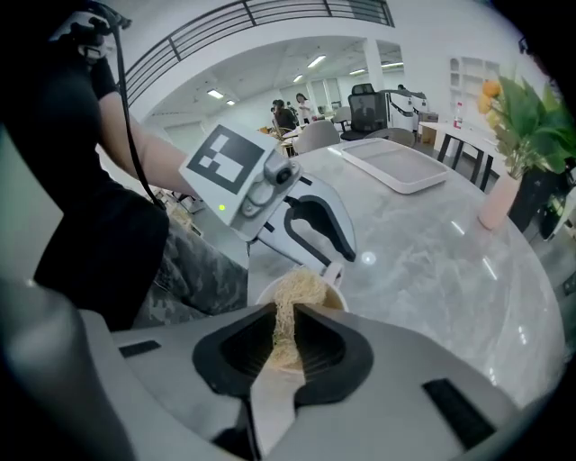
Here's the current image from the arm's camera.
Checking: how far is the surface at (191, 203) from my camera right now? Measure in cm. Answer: The surface at (191, 203) sits about 271.3 cm away.
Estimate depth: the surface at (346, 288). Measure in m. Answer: Roughly 0.185 m.
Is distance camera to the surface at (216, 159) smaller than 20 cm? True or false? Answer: true
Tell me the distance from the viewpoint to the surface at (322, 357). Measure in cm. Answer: The depth is 6.4 cm.
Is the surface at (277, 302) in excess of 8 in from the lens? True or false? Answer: false
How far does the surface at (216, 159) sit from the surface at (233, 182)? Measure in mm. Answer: 25 mm or so.
